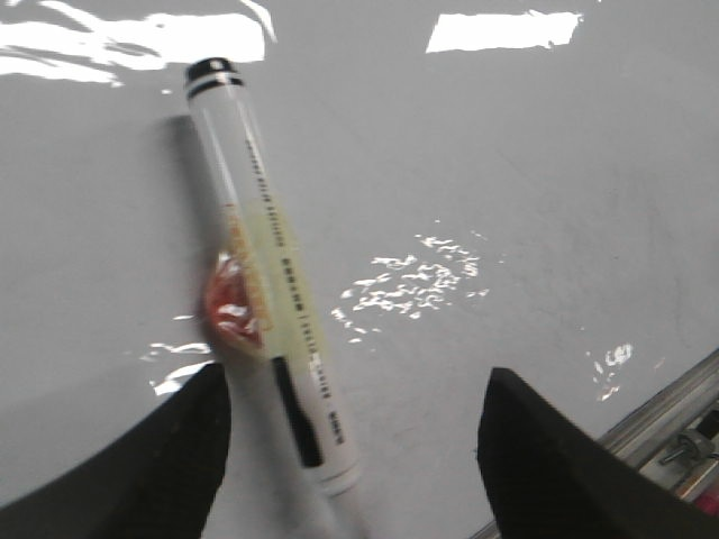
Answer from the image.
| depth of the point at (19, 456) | 5.2 inches |
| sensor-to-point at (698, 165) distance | 13.7 inches |
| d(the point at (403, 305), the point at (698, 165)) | 10.0 inches |
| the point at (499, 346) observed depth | 8.8 inches |
